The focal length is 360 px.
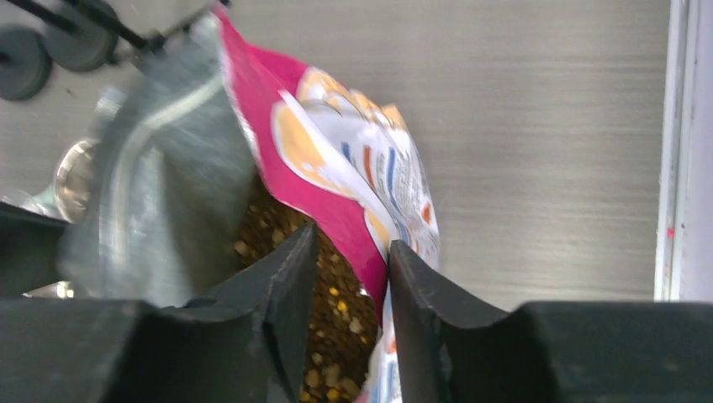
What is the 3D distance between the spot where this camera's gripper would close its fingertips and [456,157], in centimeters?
32.4

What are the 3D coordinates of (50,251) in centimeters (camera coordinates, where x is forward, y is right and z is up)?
(18.1, -15.6, -2.5)

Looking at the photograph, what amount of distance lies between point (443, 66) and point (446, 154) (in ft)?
0.357

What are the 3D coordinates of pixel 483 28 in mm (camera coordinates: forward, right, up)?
(442, 152, 213)

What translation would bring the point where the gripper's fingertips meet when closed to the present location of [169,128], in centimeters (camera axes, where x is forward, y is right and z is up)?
(0.6, -7.8, 4.9)

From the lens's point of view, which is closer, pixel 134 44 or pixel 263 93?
pixel 263 93

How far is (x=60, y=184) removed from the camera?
1.482 ft

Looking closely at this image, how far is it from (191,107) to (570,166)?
16.45 inches

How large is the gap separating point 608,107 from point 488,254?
221 millimetres

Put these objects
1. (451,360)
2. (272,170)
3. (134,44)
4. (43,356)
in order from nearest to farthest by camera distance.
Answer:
(43,356)
(451,360)
(272,170)
(134,44)

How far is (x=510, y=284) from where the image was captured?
0.428 m

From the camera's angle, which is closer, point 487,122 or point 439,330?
point 439,330

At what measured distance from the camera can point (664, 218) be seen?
0.408 metres

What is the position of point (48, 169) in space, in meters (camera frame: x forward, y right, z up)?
(0.521, -0.449, 0.049)

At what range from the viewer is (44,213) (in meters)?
0.441

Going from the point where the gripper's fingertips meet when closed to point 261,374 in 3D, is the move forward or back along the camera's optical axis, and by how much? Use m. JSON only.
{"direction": "back", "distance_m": 0.079}

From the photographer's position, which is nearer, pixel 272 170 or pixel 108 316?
pixel 108 316

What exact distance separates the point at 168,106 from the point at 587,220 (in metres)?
0.440

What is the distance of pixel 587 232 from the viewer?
0.418 metres

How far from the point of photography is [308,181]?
0.134 meters

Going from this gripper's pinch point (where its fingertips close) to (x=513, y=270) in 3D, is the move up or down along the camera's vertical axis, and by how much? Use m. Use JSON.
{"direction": "down", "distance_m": 0.064}

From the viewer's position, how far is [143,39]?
420mm

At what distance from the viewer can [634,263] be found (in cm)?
41.0

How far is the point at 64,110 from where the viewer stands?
0.520 meters

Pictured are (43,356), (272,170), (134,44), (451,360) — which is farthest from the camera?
(134,44)

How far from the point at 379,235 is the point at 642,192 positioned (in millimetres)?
415

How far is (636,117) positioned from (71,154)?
2.250 ft
